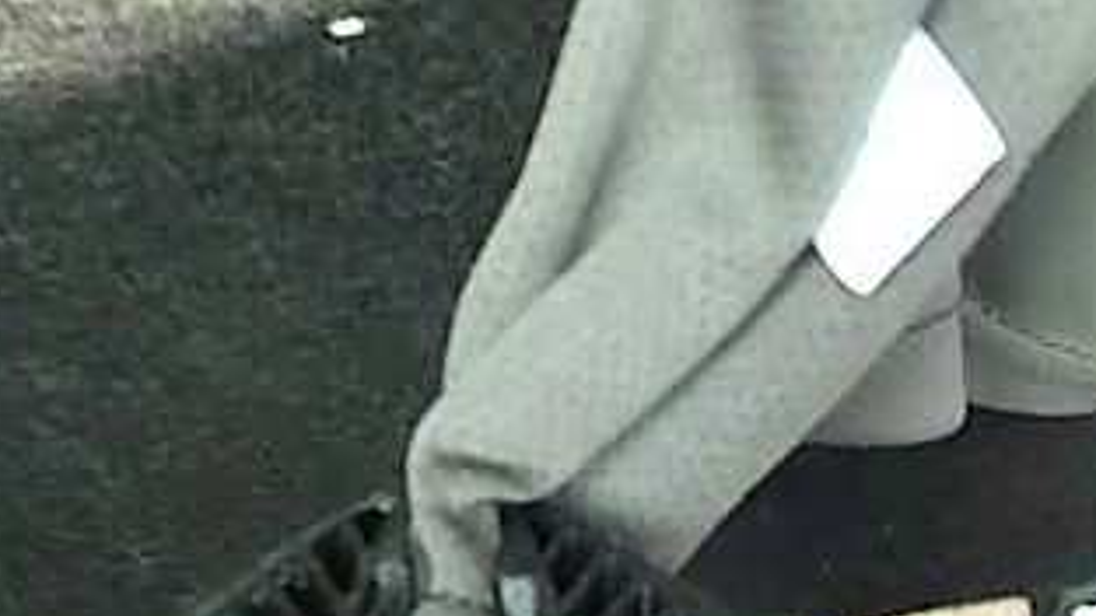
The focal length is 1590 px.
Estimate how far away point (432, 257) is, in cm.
19.3
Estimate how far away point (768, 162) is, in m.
0.140
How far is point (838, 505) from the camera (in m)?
0.232
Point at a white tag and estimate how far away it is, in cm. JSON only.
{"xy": [929, 145], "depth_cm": 14.0}
